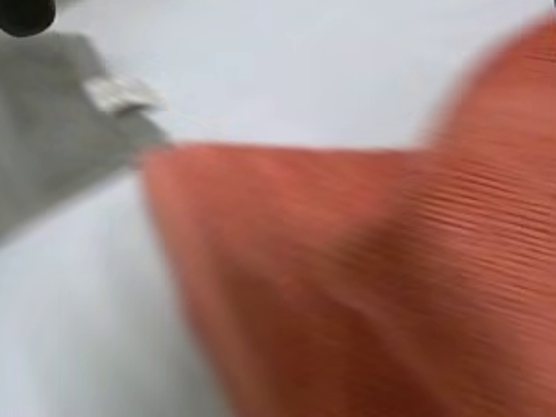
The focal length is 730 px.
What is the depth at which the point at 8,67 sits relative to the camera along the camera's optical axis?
17.85 inches

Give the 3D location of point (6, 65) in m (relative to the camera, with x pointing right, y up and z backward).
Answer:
(-0.171, 0.090, -0.454)

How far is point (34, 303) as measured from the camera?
320 millimetres

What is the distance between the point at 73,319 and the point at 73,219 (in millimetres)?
72

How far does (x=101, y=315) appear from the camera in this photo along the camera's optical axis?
0.30m

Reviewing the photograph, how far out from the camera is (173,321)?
292 millimetres

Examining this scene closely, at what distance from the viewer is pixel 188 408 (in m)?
0.26

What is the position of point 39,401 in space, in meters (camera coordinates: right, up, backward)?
(-0.089, -0.071, -0.278)

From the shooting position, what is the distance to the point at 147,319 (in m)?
0.30

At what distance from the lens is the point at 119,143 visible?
0.41 meters

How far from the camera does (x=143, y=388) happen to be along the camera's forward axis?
0.27 meters

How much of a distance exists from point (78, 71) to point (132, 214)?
15.6 centimetres

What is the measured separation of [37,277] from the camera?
334 mm

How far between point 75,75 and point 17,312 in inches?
7.70

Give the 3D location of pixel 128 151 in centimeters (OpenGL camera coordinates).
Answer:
(-8.3, 3.2, -40.5)
